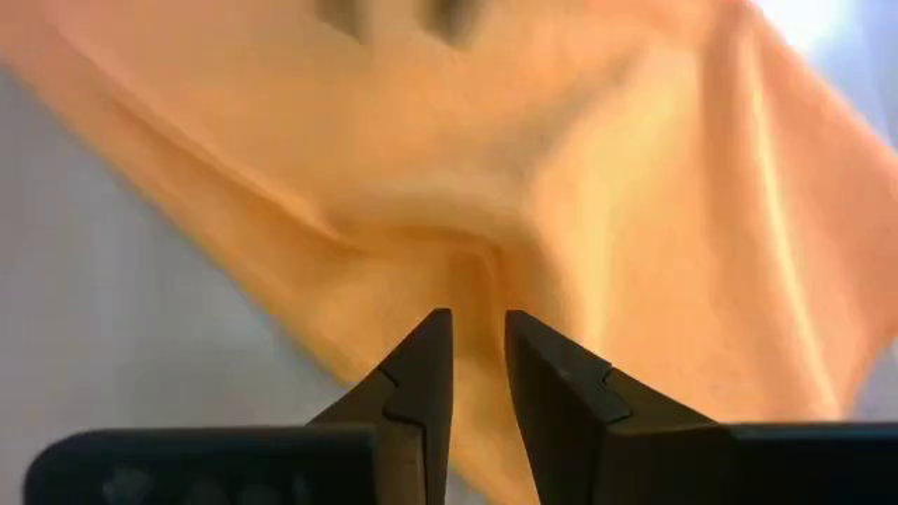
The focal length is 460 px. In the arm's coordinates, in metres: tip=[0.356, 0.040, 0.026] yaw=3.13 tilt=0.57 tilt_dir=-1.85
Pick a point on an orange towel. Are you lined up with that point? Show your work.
Orange towel: at (599, 169)
Going straight down, the gripper lands at: (462, 331)
Gap right in the image ≈ 0.047 m
Gap up in the image ≈ 0.055 m
Image right, in the arm's axes = (cos(yaw), sin(yaw)) = (cos(3.13), sin(3.13)) = (-1.000, 0.012)
Image up, in the arm's axes = (-sin(yaw), cos(yaw)) = (-0.012, -1.000)
Move = gap right × image right + gap up × image up = 0.047 × (-1.000, 0.012) + 0.055 × (-0.012, -1.000) = (-0.048, -0.054) m
Goal = tip + move = (0.356, 0.040) + (-0.048, -0.054) = (0.308, -0.014) m
Length of the move = √((-0.048)² + (-0.054)²) = 0.072 m
Lined up (within 0.02 m)? 0.072 ≥ 0.02, so no
